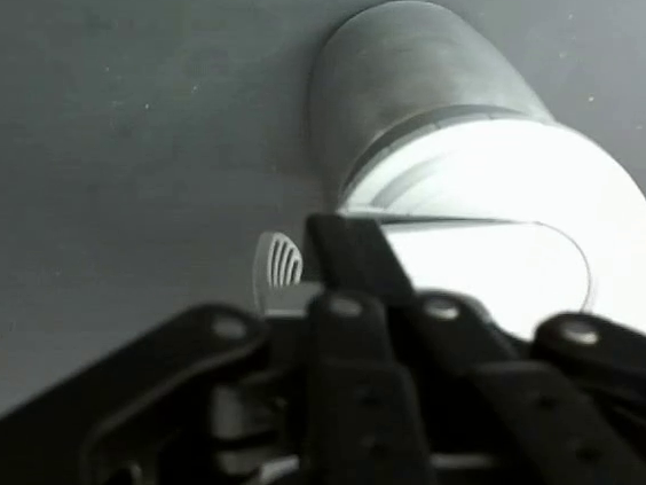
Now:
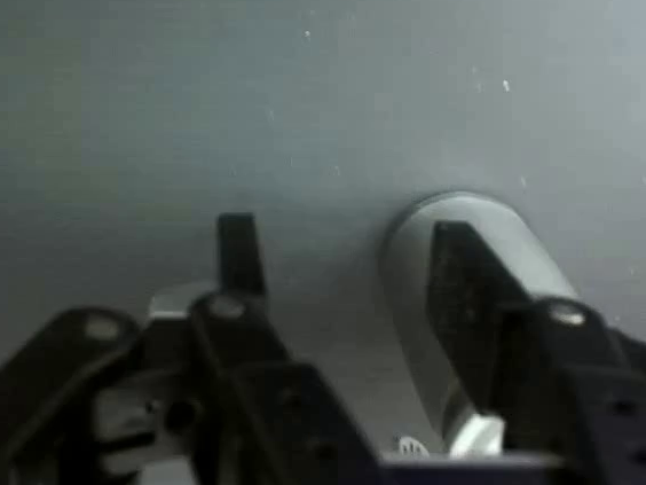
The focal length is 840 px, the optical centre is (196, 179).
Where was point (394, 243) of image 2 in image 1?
[326, 52]
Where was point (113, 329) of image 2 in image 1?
on the gripper
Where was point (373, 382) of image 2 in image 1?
[284, 224]
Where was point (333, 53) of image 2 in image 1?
out of view
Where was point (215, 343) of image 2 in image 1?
on the gripper
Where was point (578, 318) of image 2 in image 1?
on the gripper
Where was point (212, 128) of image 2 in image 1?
out of view
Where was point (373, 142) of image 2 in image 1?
out of view
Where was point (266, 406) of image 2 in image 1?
on the gripper
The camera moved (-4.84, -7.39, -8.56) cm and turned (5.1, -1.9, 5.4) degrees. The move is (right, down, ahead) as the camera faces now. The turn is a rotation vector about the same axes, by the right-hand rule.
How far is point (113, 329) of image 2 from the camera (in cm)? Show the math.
Same point in image 1: it moves with the camera, so can't triangulate
Depth: about 11.9 cm
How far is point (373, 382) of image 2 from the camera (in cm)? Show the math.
Same point in image 1: (284, 224)
Lens distortion: small
Corrected for the turn = (284, 224) rotated by (-5.1, 1.9, -5.4) degrees = (321, 290)
Shift in y = 290 - 382 = -92 px
Pixels from centre = 290 - 179 = 111 px
Depth = (focal length * move down - pixels from centre * move ahead) / shift = (840 * (-7.39) - 111 * (-8.56)) / (-92) = (-6207.6 - (-950.16)) / (-92) = -5257.44 / (-92) = 57.1 cm
